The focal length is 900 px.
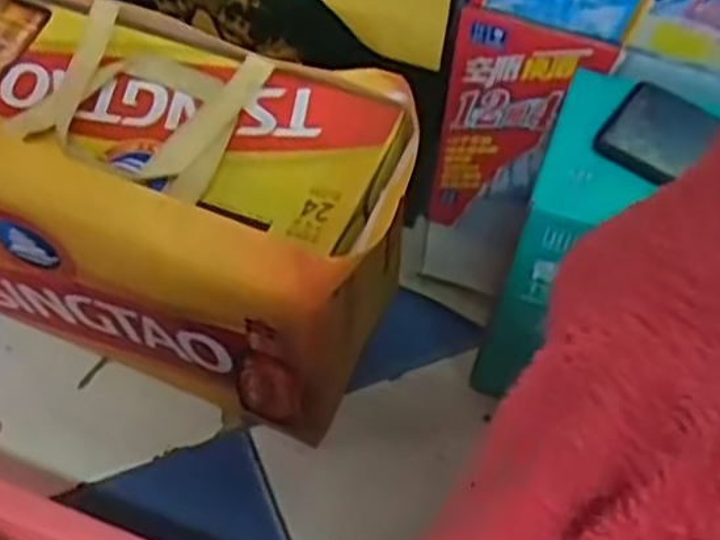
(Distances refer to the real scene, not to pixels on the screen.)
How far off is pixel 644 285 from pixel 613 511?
5.2 cm

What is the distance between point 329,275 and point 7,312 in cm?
38.3

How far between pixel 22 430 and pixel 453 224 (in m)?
0.43

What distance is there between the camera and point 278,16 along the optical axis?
2.485 ft

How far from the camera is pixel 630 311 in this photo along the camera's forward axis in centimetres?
19.9

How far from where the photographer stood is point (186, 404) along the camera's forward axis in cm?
81.7

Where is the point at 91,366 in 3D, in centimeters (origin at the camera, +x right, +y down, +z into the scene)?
(-25.0, 8.9, 83.0)

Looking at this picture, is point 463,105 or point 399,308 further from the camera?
point 399,308

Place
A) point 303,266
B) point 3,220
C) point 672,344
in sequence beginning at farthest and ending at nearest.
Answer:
point 3,220 → point 303,266 → point 672,344

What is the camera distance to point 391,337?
837 mm

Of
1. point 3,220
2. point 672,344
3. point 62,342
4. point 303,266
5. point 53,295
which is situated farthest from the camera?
point 62,342

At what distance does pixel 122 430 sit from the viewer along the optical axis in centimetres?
79.5

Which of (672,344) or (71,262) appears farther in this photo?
(71,262)

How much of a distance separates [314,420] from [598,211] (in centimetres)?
30.5

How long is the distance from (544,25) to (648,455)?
554mm

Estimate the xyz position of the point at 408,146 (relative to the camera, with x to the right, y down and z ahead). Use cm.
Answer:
(3.5, -9.0, 65.6)

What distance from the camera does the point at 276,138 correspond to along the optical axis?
684 millimetres

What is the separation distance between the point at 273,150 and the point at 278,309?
13.5 cm

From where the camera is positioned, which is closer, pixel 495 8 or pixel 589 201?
pixel 589 201

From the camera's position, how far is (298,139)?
0.68 metres

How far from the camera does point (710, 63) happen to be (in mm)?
651

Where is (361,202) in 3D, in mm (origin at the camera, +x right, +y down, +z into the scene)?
(1, -48, 647)

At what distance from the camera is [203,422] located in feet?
2.65
